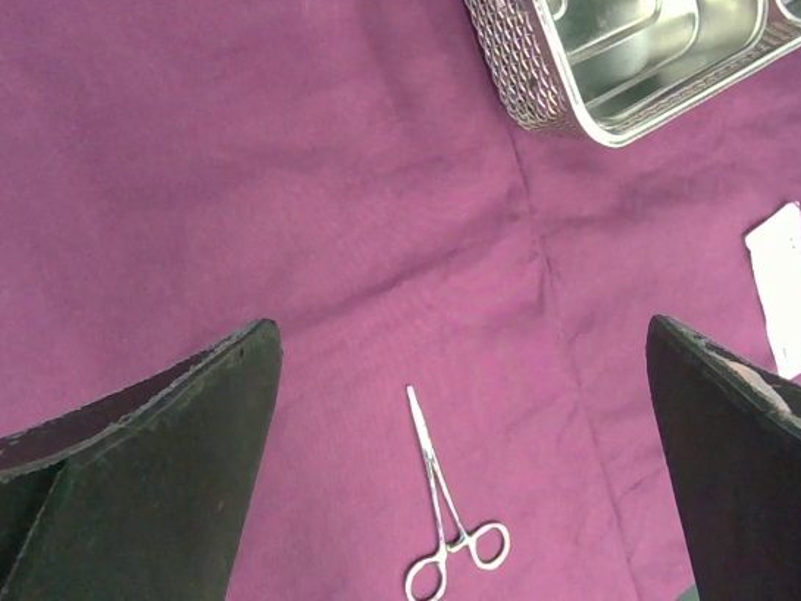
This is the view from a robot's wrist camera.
Query: Camera view: the cloth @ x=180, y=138 left or right of the gripper? Reply in plain English.
Result: With the gripper as reference, the cloth sits to the left.
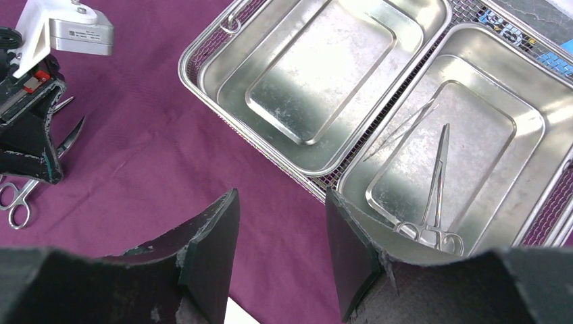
Query: Camera view: the tray @ x=486, y=91 left or right of the gripper? Reply in plain English.
Result: With the gripper as reference, the tray @ x=486, y=91 sits to the right.
